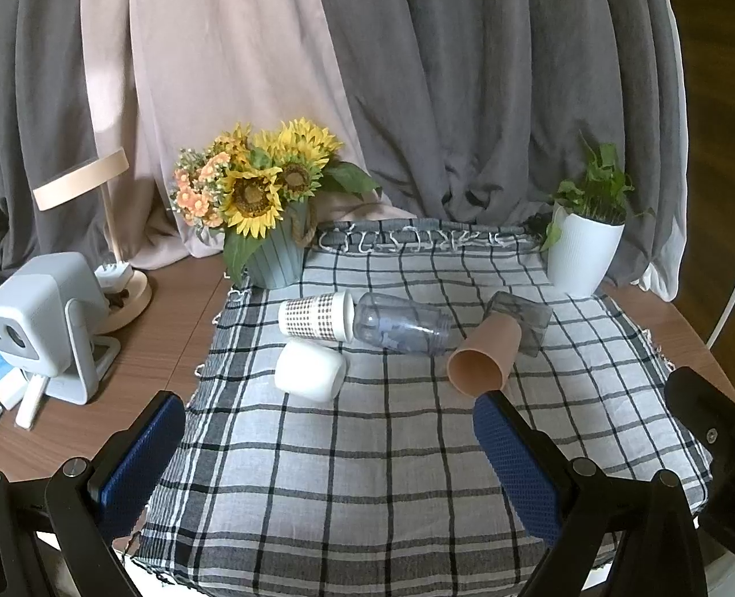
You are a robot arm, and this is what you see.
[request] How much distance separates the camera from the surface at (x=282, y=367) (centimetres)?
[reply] ~36.9 cm
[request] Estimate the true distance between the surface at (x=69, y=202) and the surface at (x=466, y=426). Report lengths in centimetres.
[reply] ~89.2 cm
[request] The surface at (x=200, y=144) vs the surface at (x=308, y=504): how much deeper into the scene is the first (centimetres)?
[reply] ~22.3 cm
